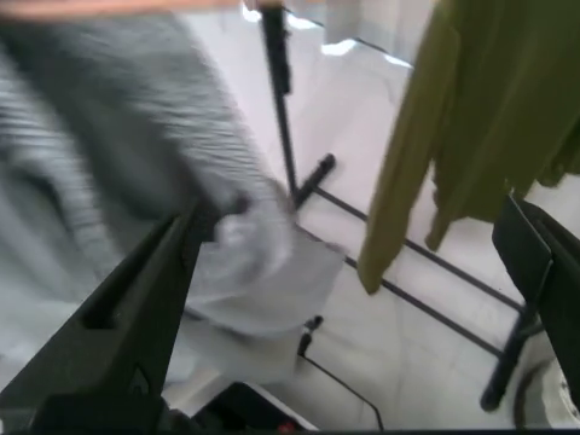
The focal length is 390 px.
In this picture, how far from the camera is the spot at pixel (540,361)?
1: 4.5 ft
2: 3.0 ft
2: 3.0 ft
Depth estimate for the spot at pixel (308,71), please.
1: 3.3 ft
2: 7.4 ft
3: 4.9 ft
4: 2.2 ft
3: 4.9 ft
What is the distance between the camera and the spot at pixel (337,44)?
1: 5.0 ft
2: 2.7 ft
1: 5.0 ft
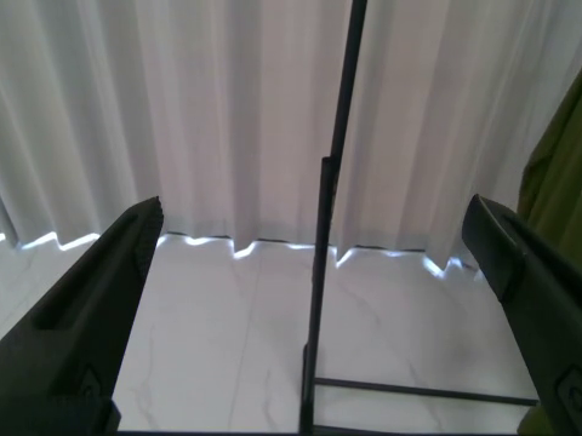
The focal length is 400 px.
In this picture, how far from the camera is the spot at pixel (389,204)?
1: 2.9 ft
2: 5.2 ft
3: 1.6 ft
2: 5.2 ft
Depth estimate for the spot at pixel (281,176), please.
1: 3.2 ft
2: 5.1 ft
2: 5.1 ft
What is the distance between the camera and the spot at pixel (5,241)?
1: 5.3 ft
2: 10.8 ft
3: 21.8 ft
1: 5.3 ft
